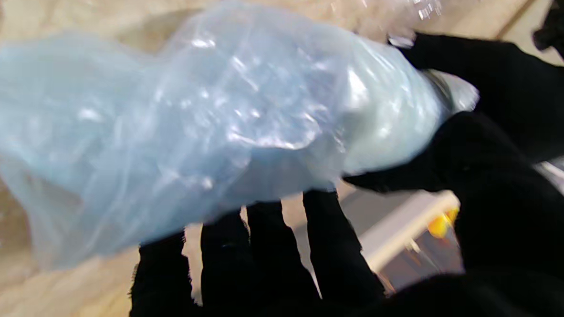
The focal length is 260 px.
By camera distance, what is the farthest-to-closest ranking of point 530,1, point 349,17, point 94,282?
point 530,1, point 94,282, point 349,17

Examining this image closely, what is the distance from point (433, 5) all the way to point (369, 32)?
0.079m

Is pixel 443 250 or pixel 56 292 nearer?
pixel 56 292

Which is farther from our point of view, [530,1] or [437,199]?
[437,199]

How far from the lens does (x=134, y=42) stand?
0.351 ft

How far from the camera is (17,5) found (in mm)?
79

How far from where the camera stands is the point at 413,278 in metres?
0.413

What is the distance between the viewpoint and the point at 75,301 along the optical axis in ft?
0.702

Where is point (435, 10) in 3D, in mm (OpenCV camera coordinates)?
(138, -133, 232)

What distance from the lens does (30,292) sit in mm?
174

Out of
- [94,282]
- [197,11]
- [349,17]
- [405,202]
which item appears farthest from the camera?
[405,202]

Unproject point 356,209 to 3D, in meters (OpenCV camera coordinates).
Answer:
(0.144, 0.098, 0.503)

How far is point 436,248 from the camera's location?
1.475ft

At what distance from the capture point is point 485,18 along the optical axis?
318mm

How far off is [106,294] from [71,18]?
244 mm

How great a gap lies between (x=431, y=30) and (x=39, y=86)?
0.304m

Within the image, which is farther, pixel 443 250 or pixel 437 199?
pixel 437 199

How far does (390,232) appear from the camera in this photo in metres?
0.469

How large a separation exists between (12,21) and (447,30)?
34.2 cm

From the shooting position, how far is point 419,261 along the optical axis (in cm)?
43.2

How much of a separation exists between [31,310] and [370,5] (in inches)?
12.83

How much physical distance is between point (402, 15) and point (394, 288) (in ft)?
1.236

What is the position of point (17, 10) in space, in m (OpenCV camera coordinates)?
(-0.084, -0.047, 0.080)
